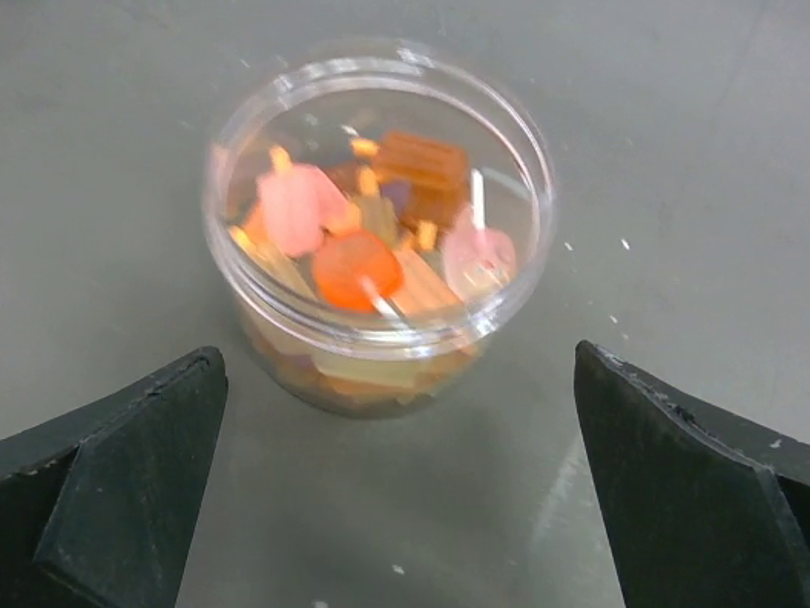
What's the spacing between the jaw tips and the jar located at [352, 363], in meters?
approximately 0.015m
